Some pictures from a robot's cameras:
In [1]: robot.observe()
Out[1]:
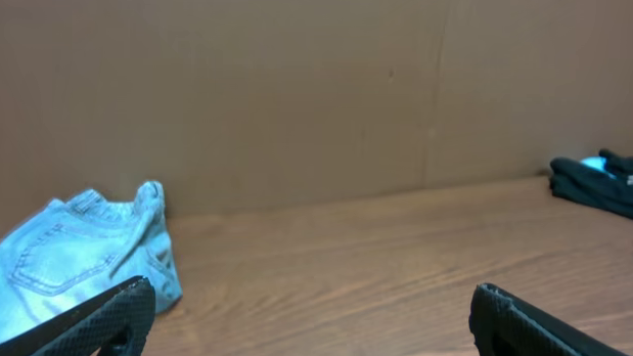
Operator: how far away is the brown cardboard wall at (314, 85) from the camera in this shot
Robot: 22.6 in
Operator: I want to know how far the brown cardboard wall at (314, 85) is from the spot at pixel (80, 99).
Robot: 14.5 in
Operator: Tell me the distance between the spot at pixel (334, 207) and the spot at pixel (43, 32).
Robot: 20.8 in
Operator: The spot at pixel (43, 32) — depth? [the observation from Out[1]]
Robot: 18.1 in
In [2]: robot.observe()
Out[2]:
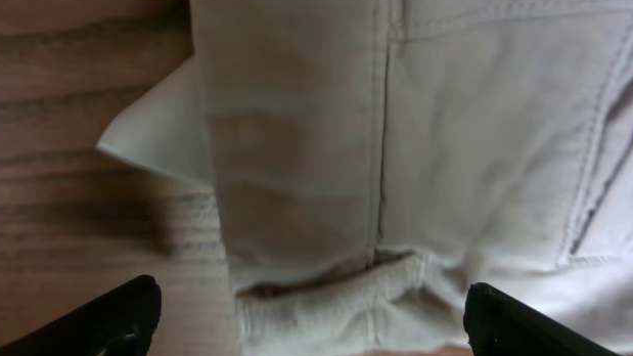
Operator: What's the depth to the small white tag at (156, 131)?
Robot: 3.2 in
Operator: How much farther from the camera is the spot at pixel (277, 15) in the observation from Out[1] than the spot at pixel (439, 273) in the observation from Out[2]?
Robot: 16.2 in
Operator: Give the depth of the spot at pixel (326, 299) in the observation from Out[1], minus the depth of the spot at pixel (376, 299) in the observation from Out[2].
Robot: 12.5 in
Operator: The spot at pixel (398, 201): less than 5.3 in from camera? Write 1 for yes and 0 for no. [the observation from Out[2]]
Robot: 1
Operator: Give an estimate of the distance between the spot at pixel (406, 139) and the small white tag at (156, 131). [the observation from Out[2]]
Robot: 2.5 in
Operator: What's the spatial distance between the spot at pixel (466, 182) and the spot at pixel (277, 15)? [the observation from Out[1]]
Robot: 20.8 in
